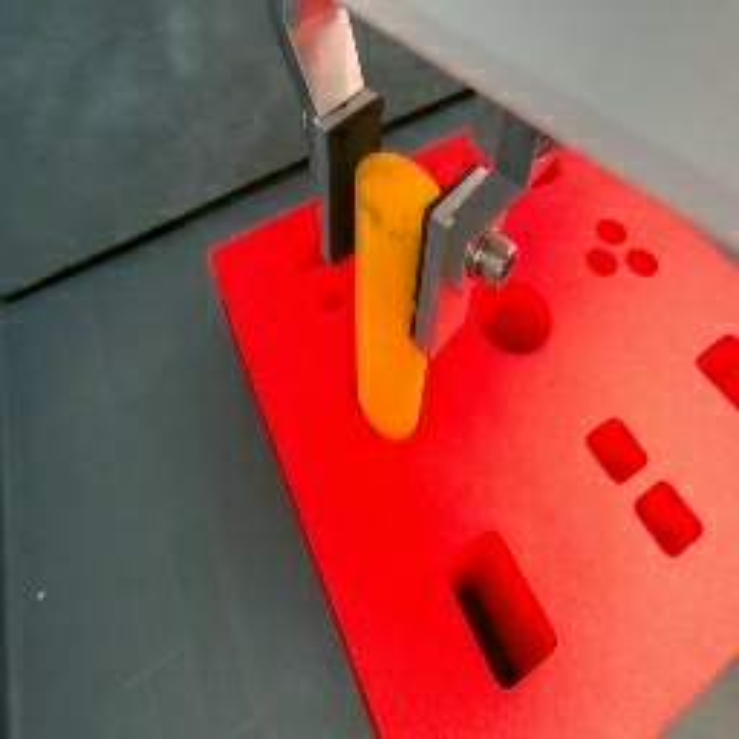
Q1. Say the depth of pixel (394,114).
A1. 37.4 cm

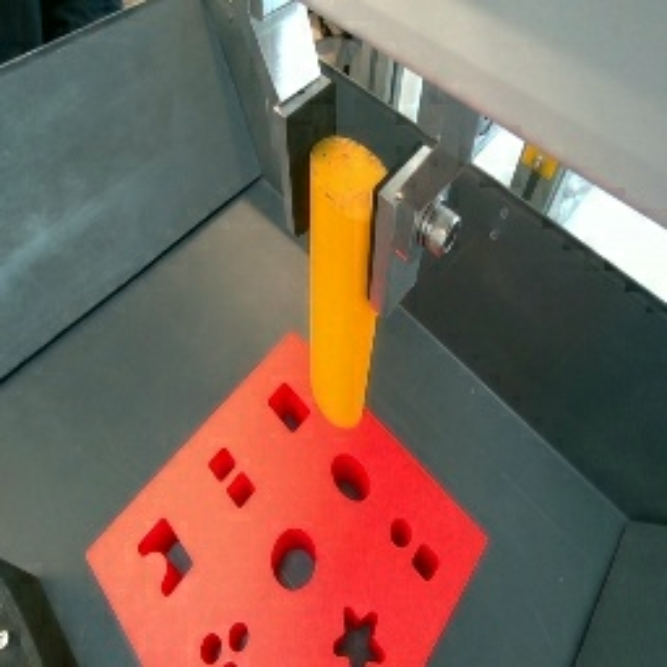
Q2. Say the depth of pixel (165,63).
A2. 51.4 cm

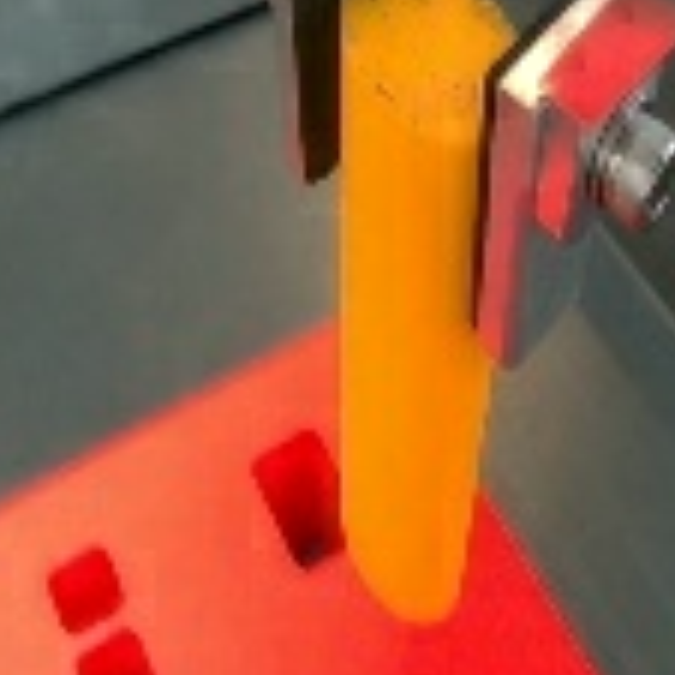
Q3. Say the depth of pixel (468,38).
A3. 13.5 cm

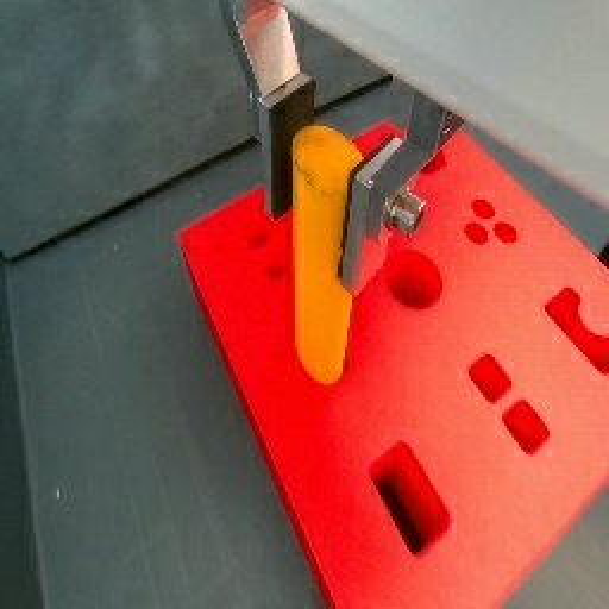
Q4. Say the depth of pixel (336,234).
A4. 13.5 cm

